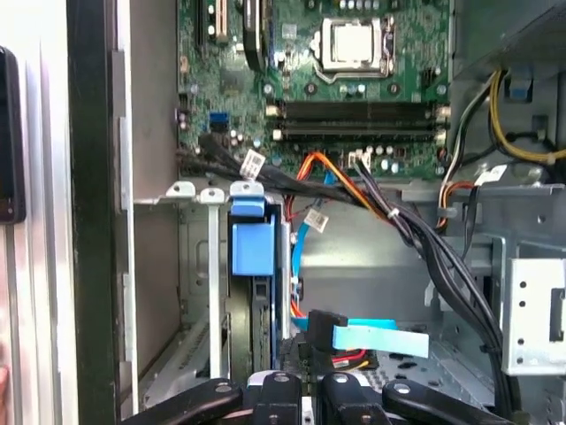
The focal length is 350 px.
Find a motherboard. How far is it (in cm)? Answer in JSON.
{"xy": [342, 79], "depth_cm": 31.4}
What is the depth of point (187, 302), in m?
0.337
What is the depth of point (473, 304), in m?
0.222
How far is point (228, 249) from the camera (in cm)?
18.3
